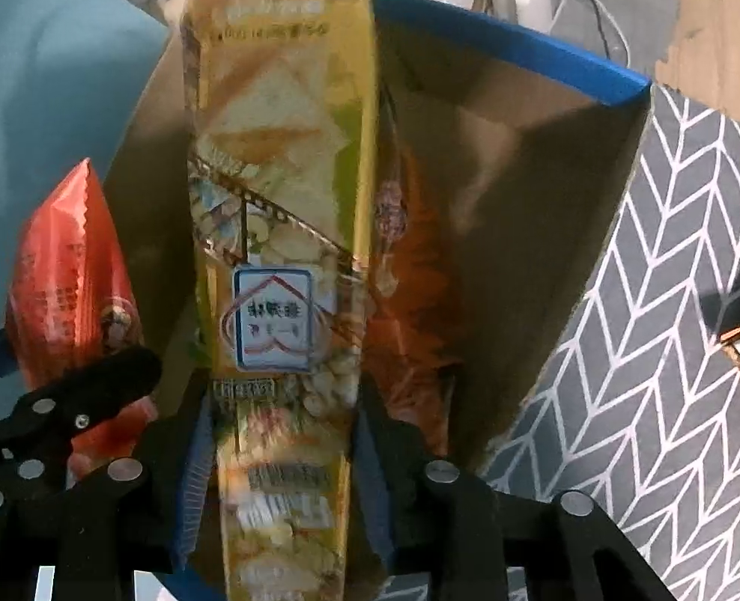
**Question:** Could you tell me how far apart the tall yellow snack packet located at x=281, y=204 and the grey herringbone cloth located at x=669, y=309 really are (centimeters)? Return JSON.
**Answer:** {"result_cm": 22.5}

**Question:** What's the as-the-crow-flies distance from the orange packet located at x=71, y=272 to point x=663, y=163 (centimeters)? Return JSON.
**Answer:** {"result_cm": 28.3}

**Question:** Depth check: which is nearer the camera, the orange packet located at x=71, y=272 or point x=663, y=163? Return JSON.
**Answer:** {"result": "orange packet located at x=71, y=272"}

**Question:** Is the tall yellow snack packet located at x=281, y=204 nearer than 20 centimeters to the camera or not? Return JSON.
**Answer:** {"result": true}

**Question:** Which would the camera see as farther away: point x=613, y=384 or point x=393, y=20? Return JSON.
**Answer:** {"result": "point x=613, y=384"}

